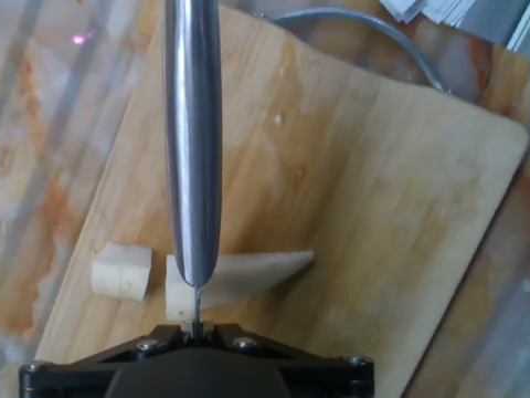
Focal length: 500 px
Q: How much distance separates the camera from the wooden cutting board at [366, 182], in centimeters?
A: approximately 31.2 centimeters
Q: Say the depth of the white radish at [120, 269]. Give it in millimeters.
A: approximately 293 millimeters
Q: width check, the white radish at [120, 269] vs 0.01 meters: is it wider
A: yes
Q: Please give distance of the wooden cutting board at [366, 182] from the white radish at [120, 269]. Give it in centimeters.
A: approximately 15.9 centimeters
